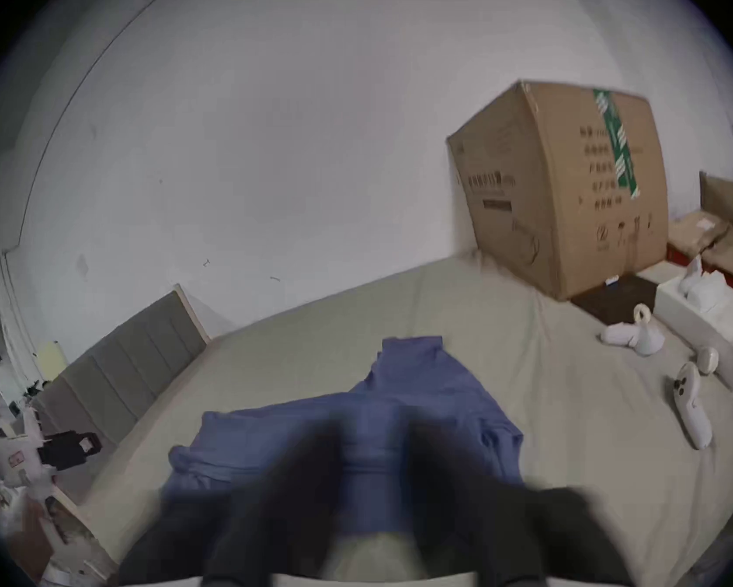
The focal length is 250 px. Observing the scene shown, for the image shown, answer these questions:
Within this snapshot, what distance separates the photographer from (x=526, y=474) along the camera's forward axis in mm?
200

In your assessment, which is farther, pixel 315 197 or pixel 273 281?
pixel 273 281

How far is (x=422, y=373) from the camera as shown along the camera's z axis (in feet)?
1.43

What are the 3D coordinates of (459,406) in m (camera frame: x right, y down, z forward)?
(0.143, 0.172, 0.338)

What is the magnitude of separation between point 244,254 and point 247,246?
0.04 m

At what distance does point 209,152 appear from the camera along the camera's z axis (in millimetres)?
911

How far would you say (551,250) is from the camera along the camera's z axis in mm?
461

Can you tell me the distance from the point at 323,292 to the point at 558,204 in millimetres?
977

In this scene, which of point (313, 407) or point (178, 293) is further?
point (178, 293)

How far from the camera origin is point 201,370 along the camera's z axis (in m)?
0.87

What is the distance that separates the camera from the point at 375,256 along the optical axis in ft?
3.52

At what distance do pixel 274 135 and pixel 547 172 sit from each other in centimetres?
101.5

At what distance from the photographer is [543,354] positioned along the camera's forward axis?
0.36 meters

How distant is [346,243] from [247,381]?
26.79 inches

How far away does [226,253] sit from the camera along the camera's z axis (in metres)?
1.09

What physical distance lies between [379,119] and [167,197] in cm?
113.1

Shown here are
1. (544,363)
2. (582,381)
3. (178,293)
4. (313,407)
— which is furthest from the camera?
(178,293)

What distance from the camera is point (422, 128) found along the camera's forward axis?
0.87 m

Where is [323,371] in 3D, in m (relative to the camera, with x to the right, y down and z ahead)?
(-0.104, 0.186, 0.568)

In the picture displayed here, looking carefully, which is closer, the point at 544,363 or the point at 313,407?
the point at 544,363

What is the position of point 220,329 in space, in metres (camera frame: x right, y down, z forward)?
(-0.836, 0.196, 1.250)

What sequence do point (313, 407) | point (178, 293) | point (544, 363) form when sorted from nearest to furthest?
point (544, 363) < point (313, 407) < point (178, 293)

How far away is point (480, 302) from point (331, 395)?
43.2cm
